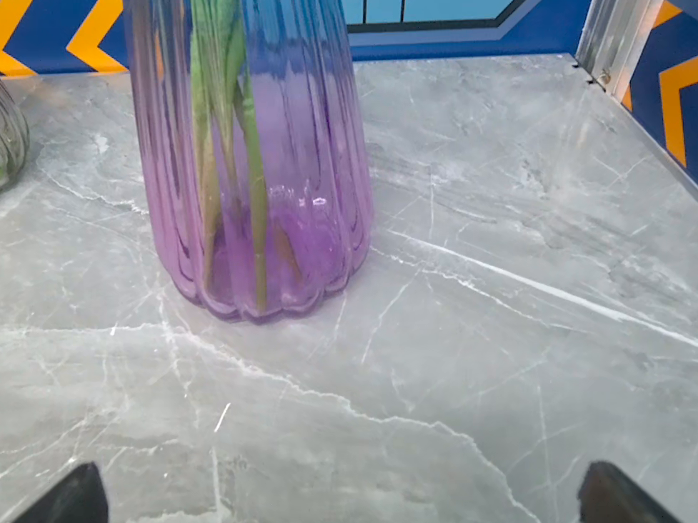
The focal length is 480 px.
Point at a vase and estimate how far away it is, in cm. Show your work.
Location: (241, 66)
Endpoints: (130, 64), (345, 34)
Apparent size = sqrt((345 - 130)^2 + (64 - 34)^2) = 217 px
Physical size ≈ 8.4 cm
Depth = focal length * physical size / apparent size = 480 * 8.4 / 217 = 18.6 cm
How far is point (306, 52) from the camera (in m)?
0.18
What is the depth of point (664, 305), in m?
0.24
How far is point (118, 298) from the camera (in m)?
0.25
